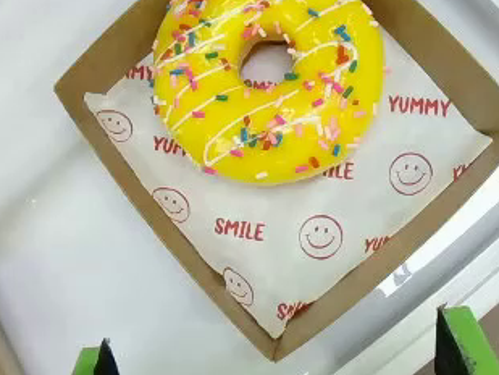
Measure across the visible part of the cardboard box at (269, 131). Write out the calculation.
Physical span ≈ 13.4 cm
Edge pixels: (157, 233), (413, 2)
Span in pixels = sqrt((413 - 157)^2 + (233 - 2)^2) = 345 px
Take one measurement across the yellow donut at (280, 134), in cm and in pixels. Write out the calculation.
Physical span ≈ 8.8 cm
Edge pixels: (154, 68), (381, 68)
Span in pixels = 381 - 154 = 227 px
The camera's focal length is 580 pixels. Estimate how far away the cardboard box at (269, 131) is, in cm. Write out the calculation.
Distance = focal length * physical span / span in pixels = 580 * 13.4 / 345 = 22.5 cm
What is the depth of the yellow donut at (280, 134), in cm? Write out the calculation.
Distance = focal length * physical span / span in pixels = 580 * 8.8 / 227 = 22.5 cm
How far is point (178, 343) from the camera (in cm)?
23.8
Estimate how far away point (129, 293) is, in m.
0.245
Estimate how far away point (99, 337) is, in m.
0.244
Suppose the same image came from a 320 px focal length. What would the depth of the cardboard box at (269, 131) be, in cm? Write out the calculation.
Distance = focal length * physical span / span in pixels = 320 * 13.4 / 345 = 12.4 cm
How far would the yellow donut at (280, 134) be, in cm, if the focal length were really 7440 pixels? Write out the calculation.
Distance = focal length * physical span / span in pixels = 7440 * 8.8 / 227 = 288.4 cm
